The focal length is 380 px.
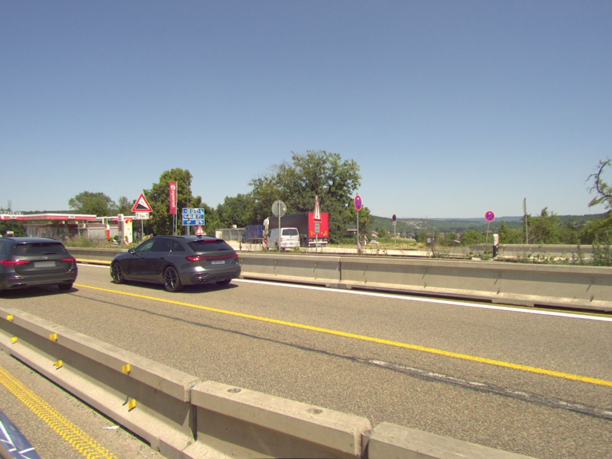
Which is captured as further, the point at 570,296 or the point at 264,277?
the point at 264,277

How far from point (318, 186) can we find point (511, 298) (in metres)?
54.4

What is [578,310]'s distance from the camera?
696 cm

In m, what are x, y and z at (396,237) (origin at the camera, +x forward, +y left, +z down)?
(10.45, -2.47, 0.21)

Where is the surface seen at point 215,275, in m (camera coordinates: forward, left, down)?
(9.20, 2.19, 1.09)

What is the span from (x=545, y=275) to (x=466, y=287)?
1455 mm

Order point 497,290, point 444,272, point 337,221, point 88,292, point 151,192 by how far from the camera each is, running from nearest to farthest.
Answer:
point 497,290 → point 444,272 → point 88,292 → point 151,192 → point 337,221

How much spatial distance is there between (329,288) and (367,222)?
56371mm

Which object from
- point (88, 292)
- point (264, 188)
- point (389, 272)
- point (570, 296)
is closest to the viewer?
point (570, 296)

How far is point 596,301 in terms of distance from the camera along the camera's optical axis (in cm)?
680

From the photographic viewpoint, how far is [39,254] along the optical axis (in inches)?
341

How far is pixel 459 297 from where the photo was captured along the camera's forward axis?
8330mm

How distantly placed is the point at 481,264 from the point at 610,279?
2055mm

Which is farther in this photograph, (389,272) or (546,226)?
(546,226)

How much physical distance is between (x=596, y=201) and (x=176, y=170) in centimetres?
5044

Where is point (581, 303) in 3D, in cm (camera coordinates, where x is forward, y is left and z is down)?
(692, -492, 128)

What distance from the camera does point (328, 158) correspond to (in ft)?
207

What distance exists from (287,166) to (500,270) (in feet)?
187

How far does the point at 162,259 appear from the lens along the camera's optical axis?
33.1 feet

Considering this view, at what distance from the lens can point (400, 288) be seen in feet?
29.4

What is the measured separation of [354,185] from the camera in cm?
6452

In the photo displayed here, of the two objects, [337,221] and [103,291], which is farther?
[337,221]

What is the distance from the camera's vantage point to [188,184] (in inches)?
2229
